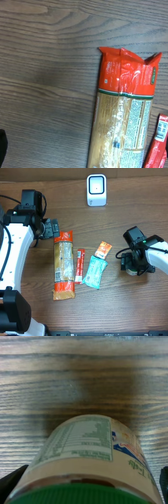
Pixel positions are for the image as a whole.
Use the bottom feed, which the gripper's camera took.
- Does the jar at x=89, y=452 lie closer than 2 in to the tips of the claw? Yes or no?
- yes
